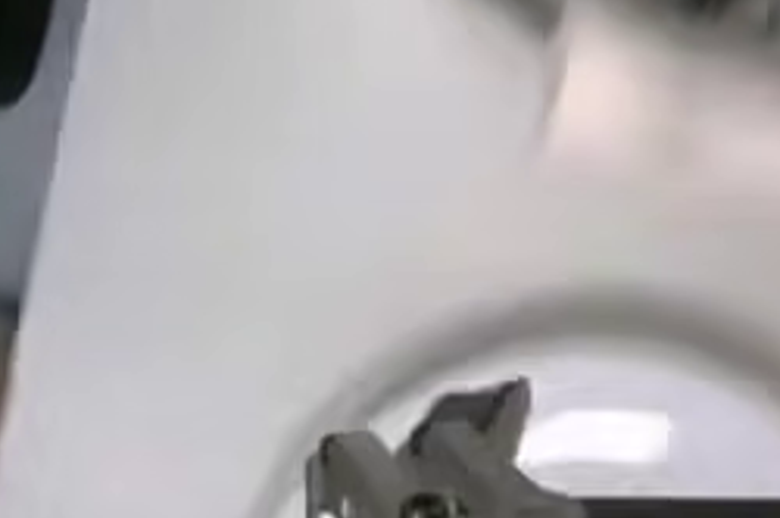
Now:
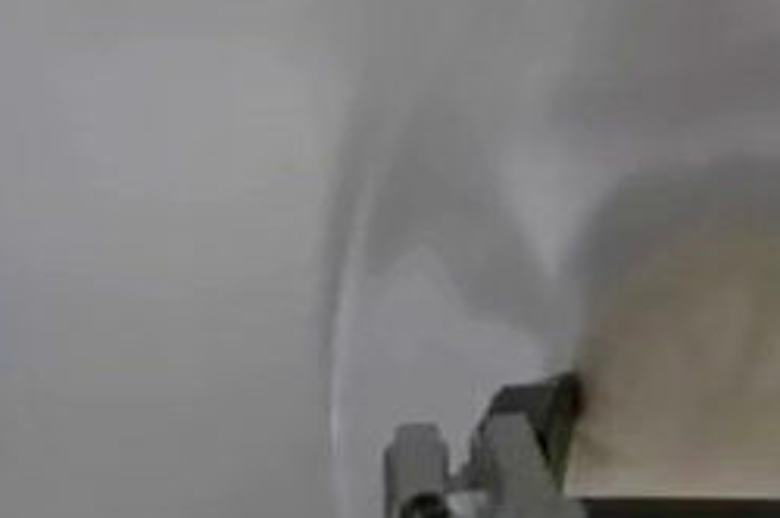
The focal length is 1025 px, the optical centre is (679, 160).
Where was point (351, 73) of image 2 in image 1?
[270, 448]
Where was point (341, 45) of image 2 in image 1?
[269, 431]
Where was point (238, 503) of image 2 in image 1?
out of view
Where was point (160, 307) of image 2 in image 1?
out of view
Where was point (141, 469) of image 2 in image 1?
out of view
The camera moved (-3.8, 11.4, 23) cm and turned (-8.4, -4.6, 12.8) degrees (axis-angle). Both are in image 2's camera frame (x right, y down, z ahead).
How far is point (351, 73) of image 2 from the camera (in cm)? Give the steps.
Match in image 1: (270, 448)
Lens distortion: small
Corrected for the turn = (270, 448) rotated by (8.4, 4.6, -12.8) degrees = (427, 356)
Shift in y = 356 - 73 = 283 px
Pixels from centre = 356 - 160 = 196 px
Depth = (focal length * move down - pixels from centre * move ahead) / shift = (1025 * 11.4 - 196 * 23) / 283 = (11685 - 4508) / 283 = 7177 / 283 = 25.4 cm
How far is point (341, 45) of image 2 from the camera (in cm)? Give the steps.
Match in image 1: (269, 431)
Lens distortion: small
Corrected for the turn = (269, 431) rotated by (8.4, 4.6, -12.8) degrees = (422, 341)
Shift in y = 341 - 45 = 296 px
Pixels from centre = 341 - 160 = 181 px
Depth = (focal length * move down - pixels from centre * move ahead) / shift = (1025 * 11.4 - 181 * 23) / 296 = (11685 - 4163) / 296 = 7522 / 296 = 25.4 cm
